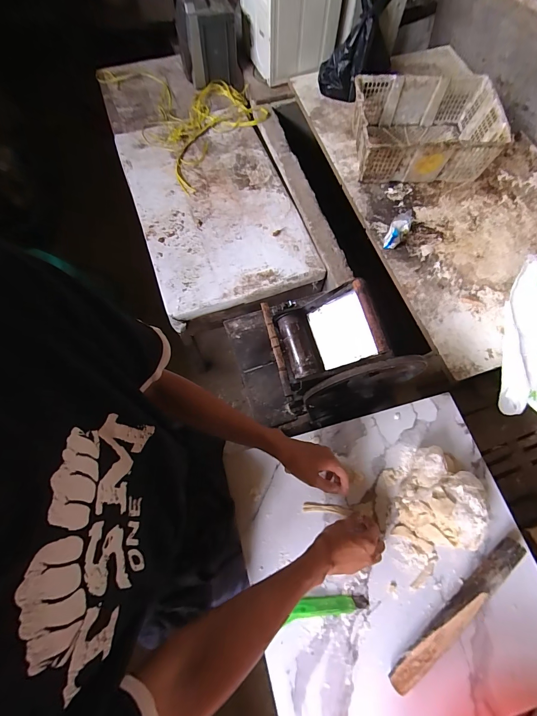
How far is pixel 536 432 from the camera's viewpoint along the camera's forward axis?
1.03 m

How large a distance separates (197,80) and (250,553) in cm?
170.6

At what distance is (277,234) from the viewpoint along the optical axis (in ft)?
3.65

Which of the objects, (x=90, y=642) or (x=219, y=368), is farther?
(x=219, y=368)

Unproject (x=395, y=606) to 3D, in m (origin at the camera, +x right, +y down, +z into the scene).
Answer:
(0.215, 0.421, 0.551)

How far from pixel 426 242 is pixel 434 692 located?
1.10m

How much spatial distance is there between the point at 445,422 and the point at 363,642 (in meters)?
0.42

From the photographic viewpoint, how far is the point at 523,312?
91.2 cm

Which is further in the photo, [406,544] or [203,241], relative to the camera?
[203,241]

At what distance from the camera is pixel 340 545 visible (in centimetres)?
50.5

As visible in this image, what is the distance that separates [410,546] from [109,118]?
1702 millimetres

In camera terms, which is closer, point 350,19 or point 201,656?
point 201,656

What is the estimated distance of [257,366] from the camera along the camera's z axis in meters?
0.94

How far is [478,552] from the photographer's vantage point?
57.8cm

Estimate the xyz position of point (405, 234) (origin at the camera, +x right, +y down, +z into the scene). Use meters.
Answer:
(0.442, -0.401, 1.055)

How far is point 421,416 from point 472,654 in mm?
387

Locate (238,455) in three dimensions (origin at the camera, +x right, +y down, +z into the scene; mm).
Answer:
(-58, 189, 634)

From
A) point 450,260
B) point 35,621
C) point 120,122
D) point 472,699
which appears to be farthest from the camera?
point 120,122

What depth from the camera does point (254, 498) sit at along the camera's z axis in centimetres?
61.4

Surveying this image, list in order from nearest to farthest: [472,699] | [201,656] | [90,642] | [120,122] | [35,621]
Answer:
[35,621] < [90,642] < [201,656] < [472,699] < [120,122]

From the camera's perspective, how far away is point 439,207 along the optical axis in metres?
1.14

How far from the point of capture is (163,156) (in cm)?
120.4

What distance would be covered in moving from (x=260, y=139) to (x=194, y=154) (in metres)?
0.26
